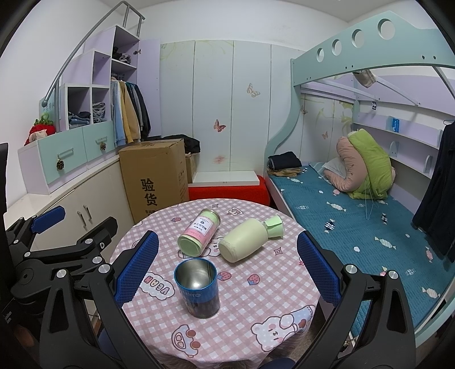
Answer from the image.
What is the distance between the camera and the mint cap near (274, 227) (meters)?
Around 0.455 m.
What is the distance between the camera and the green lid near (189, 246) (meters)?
Around 0.404 m.
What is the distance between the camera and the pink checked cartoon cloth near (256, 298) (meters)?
Around 0.303 m.
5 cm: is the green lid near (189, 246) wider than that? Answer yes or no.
yes
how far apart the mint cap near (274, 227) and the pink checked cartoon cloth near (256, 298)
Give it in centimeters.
approx 20.5 cm
